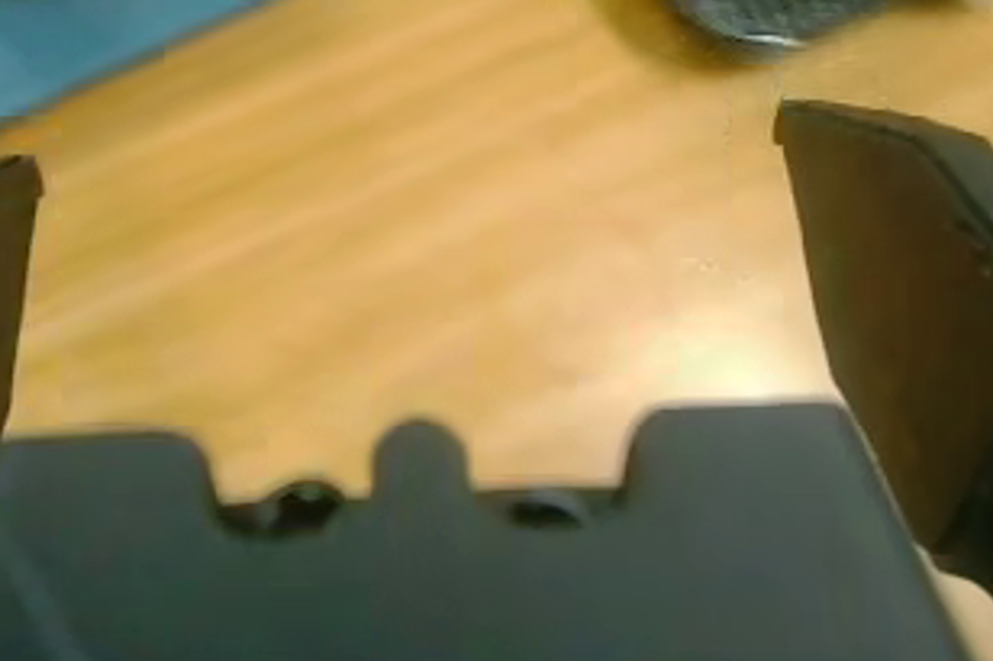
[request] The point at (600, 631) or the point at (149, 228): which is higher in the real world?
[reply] the point at (600, 631)
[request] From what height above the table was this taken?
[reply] approx. 272 millimeters
